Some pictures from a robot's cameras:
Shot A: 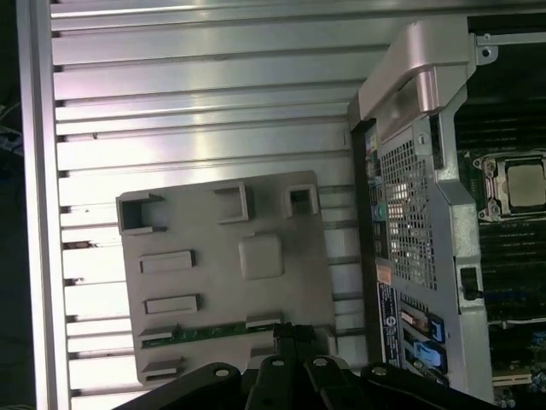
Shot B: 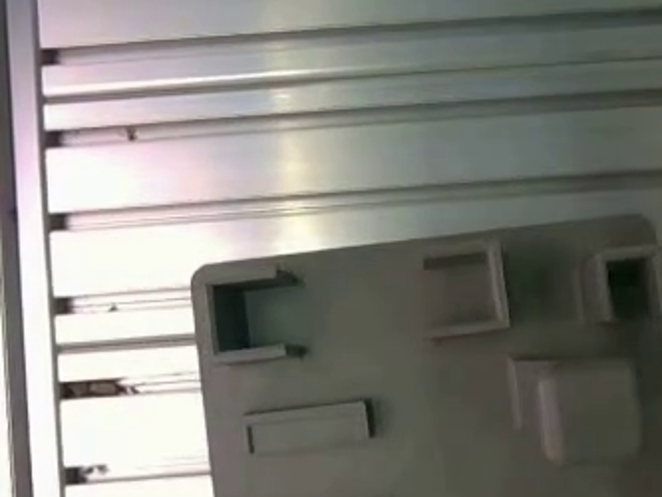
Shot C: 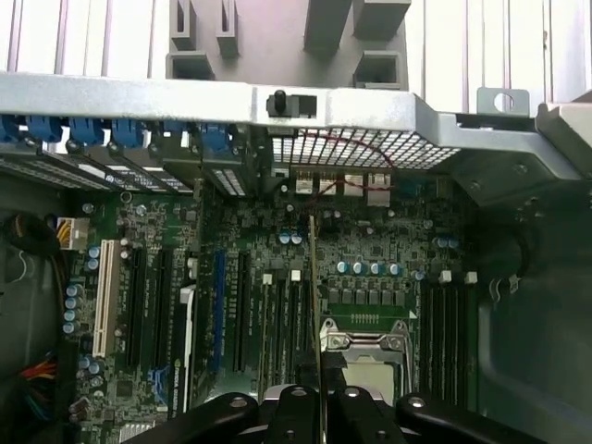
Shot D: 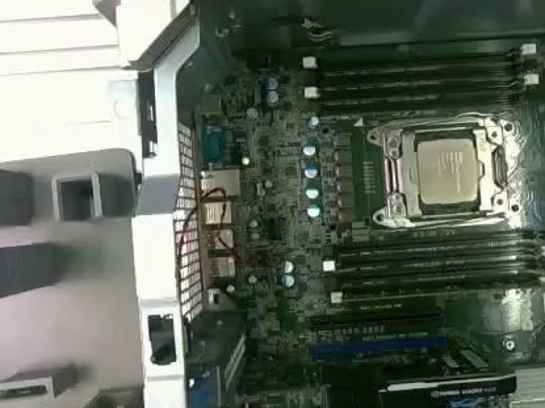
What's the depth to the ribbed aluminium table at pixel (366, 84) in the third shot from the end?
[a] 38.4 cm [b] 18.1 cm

[a] 38.4 cm

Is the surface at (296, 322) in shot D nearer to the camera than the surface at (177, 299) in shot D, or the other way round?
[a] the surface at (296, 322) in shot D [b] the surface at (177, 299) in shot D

[b] the surface at (177, 299) in shot D

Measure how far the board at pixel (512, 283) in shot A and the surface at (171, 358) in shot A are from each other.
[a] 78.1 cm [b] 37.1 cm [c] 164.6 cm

[b] 37.1 cm

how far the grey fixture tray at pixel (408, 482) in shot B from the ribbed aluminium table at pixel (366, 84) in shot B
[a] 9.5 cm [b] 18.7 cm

[b] 18.7 cm

